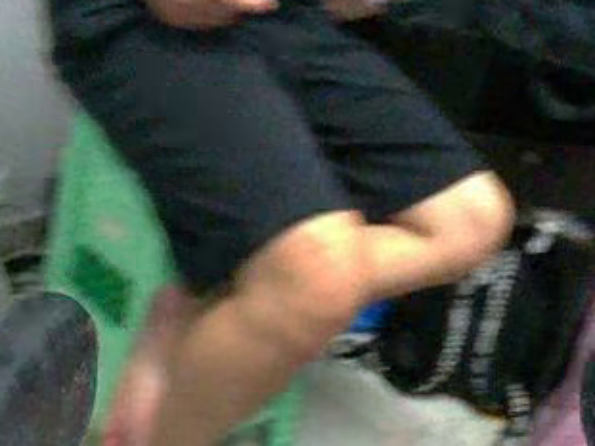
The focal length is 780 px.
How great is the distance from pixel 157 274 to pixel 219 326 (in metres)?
0.180

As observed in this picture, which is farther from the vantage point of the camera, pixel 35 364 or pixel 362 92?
pixel 362 92

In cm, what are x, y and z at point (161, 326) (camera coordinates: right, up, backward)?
(-16.1, -12.2, -90.3)

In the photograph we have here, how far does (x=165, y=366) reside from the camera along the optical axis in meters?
0.885

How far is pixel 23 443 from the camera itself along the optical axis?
73 millimetres

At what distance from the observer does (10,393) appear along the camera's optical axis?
7.1 cm

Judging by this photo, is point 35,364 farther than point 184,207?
No

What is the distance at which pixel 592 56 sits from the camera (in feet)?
3.645

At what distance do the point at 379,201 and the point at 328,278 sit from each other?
0.838ft

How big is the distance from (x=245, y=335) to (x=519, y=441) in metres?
0.753

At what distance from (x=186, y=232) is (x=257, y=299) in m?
0.118

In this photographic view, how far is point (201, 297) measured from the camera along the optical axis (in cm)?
85.0

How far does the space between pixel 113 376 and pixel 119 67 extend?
1.353 feet

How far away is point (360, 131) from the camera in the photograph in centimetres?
95.0

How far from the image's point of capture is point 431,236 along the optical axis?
3.090ft

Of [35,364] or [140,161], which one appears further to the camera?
[140,161]

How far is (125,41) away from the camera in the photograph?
842 mm

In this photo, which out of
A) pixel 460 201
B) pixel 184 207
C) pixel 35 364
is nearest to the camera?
pixel 35 364

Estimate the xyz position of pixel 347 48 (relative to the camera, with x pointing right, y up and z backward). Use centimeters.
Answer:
(5.9, 21.0, -97.3)

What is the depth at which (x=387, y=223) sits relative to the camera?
37.93 inches

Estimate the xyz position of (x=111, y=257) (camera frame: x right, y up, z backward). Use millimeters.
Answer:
(-242, -46, -1006)

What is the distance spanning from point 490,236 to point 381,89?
0.730 feet

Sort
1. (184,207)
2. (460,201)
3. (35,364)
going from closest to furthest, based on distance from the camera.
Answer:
(35,364), (184,207), (460,201)
